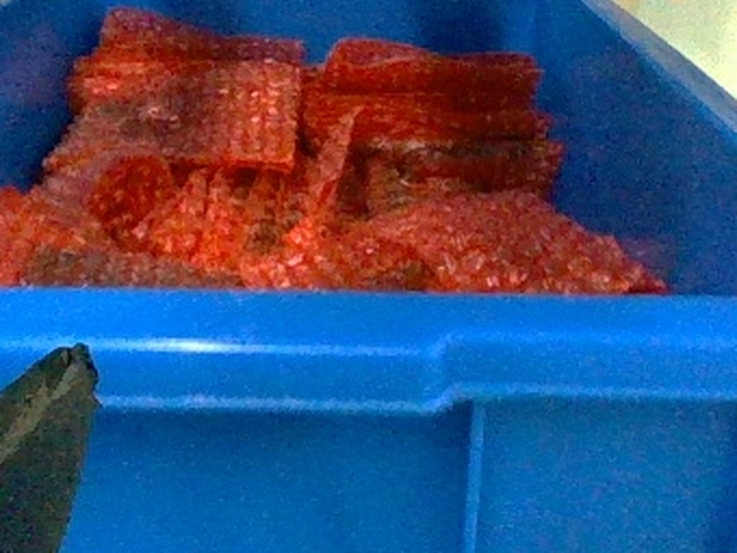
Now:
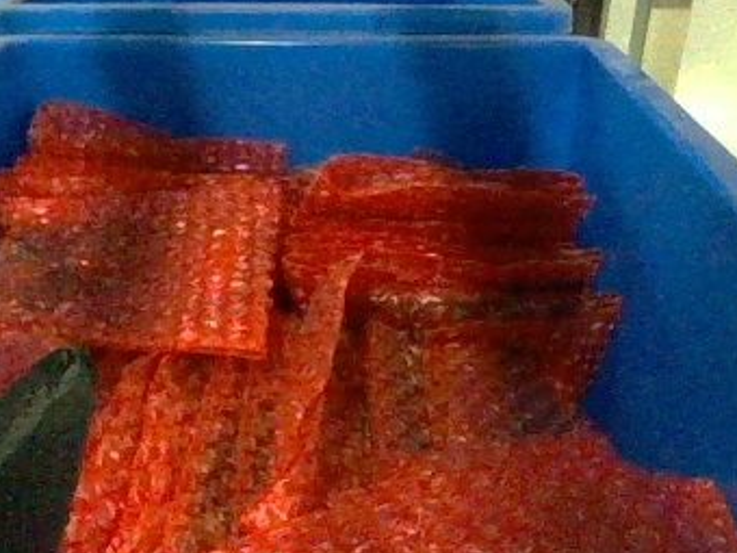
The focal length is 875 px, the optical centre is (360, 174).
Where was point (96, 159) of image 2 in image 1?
[155, 51]
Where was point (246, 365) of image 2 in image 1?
[278, 179]
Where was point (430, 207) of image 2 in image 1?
[417, 80]
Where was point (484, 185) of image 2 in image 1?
[458, 63]
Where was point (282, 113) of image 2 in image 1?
[300, 22]
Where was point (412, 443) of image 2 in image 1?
hidden
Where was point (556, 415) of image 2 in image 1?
hidden
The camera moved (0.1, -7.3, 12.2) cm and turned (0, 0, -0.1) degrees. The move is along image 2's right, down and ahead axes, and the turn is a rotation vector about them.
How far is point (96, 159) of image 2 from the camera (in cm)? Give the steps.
Match in image 1: (155, 51)
Lens distortion: small
Without the rotation = (155, 51) rotated by (0, 0, 0.1) degrees = (155, 51)
Shift in y = 51 − 159 = -108 px
Pixels from centre = 51 − 174 = -123 px
Depth = (focal length × move down − pixels from centre × move ahead) ÷ shift = (875 × (-7.3) − (-123) × 12.2) ÷ (-108) = (-6387.5 − (-1500.6)) ÷ (-108) = -4886.9 ÷ (-108) = 45.2 cm
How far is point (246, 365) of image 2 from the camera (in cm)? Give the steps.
Match in image 1: (278, 179)
Lens distortion: small
Without the rotation = (278, 179) rotated by (0, 0, 0.1) degrees = (278, 179)
Shift in y = 179 − 365 = -186 px
Pixels from centre = 179 − 174 = 5 px
Depth = (focal length × move down − pixels from centre × move ahead) ÷ shift = (875 × (-7.3) − 5 × 12.2) ÷ (-186) = (-6387.5 − 61) ÷ (-186) = -6448.5 ÷ (-186) = 34.7 cm
